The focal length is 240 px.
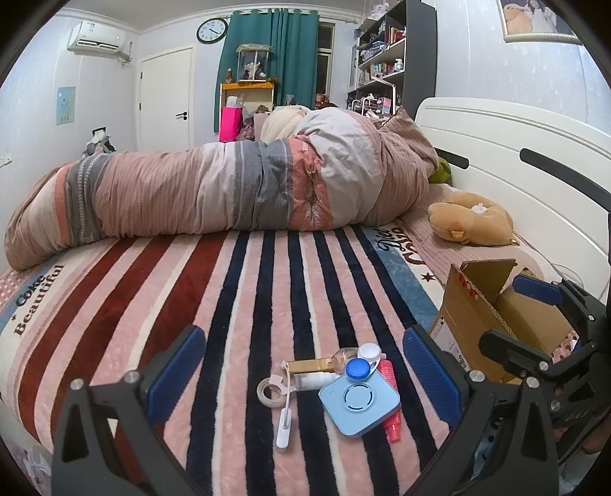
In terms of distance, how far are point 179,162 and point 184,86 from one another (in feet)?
9.30

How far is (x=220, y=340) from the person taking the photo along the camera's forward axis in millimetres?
338

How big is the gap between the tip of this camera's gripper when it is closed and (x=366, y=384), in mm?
185

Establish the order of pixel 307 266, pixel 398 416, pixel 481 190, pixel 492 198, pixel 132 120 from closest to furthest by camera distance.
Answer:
pixel 398 416 → pixel 307 266 → pixel 492 198 → pixel 481 190 → pixel 132 120

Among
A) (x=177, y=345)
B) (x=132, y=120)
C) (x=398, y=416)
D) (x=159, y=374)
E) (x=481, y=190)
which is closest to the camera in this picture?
(x=159, y=374)

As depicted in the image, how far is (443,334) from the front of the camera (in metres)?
0.28

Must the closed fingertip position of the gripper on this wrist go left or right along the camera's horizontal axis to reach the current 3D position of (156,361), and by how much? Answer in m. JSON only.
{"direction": "left", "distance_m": 0.058}

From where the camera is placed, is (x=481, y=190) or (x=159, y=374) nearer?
(x=159, y=374)

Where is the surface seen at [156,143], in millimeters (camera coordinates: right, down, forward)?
(-2059, -1600, 2479)

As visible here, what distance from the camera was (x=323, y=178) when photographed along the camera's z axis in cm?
58.2

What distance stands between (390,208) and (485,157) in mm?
585

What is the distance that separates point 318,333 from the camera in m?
0.37

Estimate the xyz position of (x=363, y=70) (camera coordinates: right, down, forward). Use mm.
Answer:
(632, -2028, 1866)

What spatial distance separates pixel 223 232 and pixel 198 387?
1.535 ft

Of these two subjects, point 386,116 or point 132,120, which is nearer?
point 386,116

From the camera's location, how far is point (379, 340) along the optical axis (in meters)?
0.36

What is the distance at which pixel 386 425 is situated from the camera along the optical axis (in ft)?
0.74

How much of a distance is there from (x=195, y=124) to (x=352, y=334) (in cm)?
318.0

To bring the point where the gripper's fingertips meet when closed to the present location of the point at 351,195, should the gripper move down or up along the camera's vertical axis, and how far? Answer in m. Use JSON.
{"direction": "up", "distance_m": 0.204}

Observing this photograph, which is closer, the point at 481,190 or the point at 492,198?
the point at 492,198

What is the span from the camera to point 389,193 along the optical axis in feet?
2.08

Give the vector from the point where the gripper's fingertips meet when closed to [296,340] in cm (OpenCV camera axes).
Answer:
(-1.3, 9.6, 22.5)

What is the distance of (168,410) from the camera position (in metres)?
0.06

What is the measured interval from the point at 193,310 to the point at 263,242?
28.9cm

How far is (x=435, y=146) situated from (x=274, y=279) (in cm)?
119.8

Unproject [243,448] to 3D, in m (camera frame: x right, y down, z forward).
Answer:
(-0.071, 0.222, 0.200)

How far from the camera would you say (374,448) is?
0.673 feet
